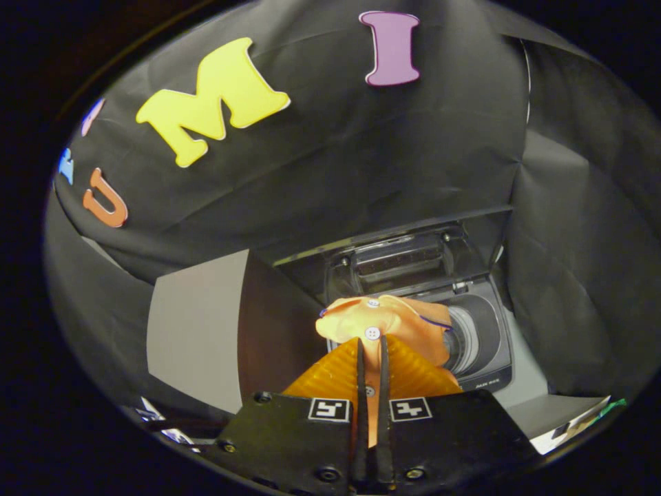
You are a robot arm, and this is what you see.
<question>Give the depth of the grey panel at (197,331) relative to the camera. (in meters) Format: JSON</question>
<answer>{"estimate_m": 0.297}</answer>
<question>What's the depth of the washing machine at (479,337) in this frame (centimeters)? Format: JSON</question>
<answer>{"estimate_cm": 39.1}</answer>
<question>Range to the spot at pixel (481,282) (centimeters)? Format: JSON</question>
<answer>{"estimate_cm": 40.0}</answer>
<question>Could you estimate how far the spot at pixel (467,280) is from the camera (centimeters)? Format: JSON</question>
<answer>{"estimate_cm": 40.8}</answer>
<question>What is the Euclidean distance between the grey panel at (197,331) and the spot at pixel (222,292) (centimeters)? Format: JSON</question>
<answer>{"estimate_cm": 9.5}</answer>
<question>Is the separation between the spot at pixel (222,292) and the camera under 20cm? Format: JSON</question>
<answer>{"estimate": false}</answer>
